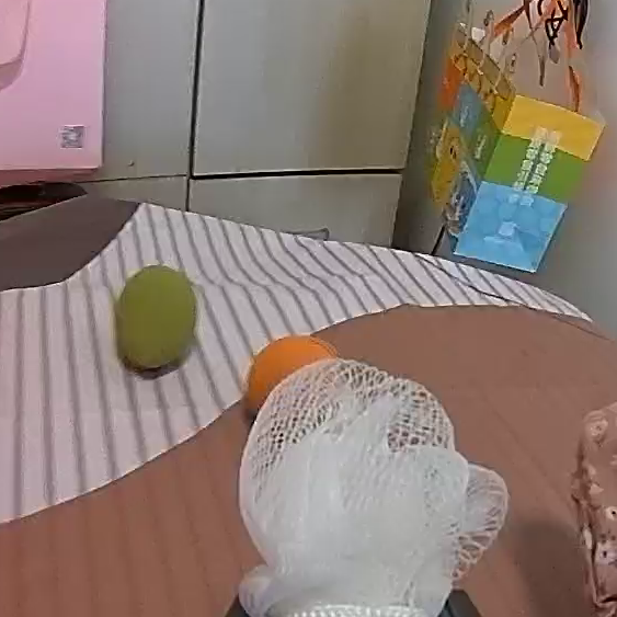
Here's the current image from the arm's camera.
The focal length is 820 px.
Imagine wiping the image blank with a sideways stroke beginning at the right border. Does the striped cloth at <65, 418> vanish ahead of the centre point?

no

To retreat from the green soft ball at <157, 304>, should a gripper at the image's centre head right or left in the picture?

right

